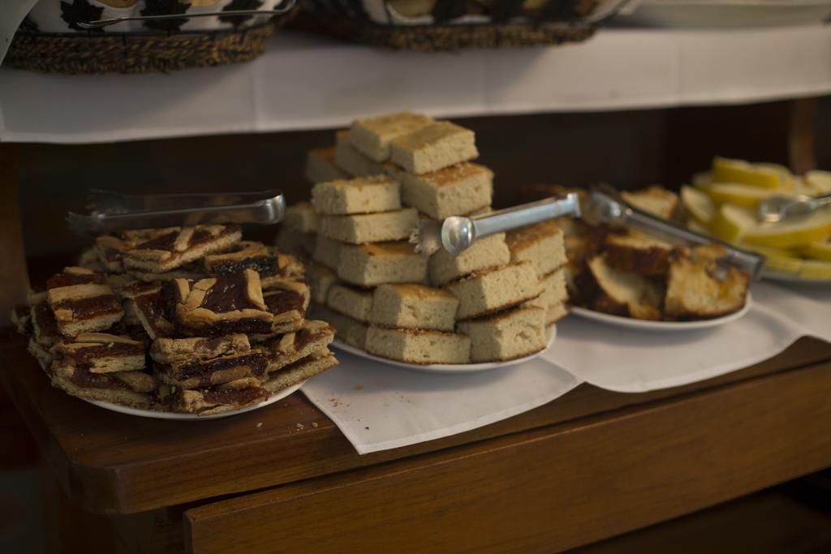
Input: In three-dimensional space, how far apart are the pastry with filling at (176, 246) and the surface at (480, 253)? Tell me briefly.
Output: Around 0.29 metres.
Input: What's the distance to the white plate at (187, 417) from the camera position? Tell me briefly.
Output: Approximately 1.19 metres.
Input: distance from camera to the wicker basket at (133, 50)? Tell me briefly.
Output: Roughly 1.29 metres.
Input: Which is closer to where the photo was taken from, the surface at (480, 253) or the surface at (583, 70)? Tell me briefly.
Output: The nearer one is the surface at (480, 253).
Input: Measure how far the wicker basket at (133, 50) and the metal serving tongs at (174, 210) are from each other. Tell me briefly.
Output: Close to 0.15 metres.
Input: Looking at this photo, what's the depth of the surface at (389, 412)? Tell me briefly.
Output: About 1.28 metres.
